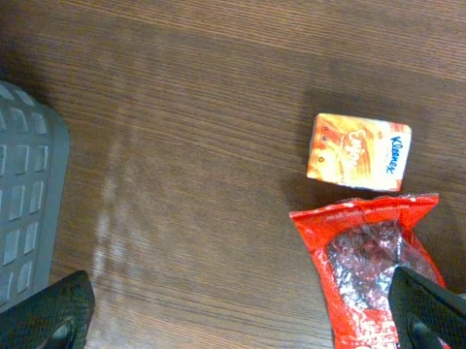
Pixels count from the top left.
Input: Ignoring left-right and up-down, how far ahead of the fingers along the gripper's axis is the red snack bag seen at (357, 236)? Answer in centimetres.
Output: 13.1 centimetres
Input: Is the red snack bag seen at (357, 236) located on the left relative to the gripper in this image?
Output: no
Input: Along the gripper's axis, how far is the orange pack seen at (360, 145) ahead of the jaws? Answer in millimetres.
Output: 164 millimetres
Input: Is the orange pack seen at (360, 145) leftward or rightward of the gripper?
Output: right
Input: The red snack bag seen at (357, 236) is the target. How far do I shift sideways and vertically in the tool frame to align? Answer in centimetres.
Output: 9.1 centimetres to the right, then 8.0 centimetres down
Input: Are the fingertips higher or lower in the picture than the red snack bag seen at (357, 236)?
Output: lower
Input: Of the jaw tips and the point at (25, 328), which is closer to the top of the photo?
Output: the jaw tips
